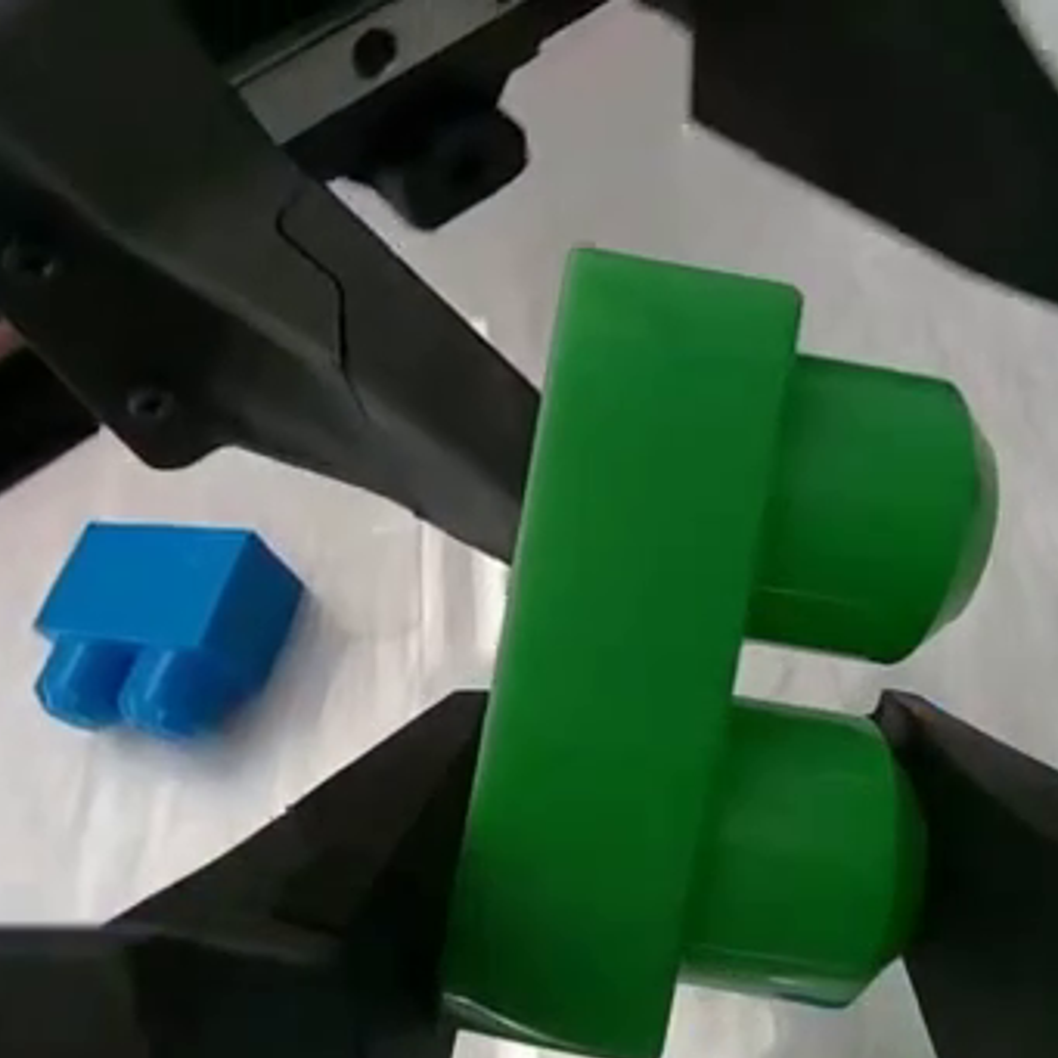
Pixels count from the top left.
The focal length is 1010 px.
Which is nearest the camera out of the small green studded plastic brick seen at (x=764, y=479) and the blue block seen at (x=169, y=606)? small green studded plastic brick
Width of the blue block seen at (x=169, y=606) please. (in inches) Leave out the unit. 2.8
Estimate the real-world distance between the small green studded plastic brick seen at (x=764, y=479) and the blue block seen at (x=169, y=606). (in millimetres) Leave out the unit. 233
